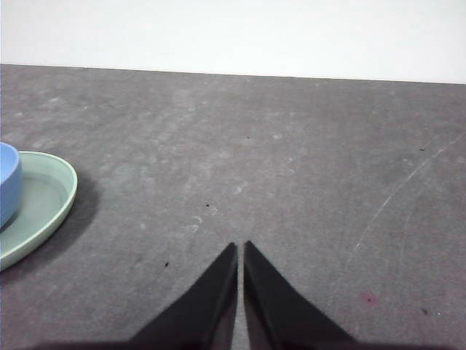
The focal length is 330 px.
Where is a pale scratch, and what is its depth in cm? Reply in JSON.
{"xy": [387, 200], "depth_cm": 33.8}
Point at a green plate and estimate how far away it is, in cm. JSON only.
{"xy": [44, 197], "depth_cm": 33.9}
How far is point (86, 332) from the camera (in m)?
0.221
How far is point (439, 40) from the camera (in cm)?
60.0
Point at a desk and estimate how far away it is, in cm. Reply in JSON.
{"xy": [291, 161], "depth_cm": 40.4}
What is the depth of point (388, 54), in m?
0.627
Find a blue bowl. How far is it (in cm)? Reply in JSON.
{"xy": [8, 182], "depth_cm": 26.9}
